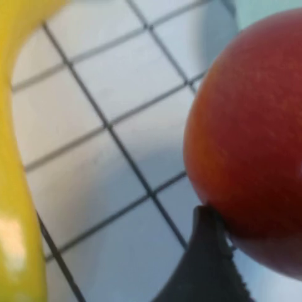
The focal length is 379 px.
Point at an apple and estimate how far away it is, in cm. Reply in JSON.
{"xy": [281, 145], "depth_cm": 8.7}
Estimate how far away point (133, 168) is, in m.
0.17
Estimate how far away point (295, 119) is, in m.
0.09
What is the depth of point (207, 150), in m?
0.10
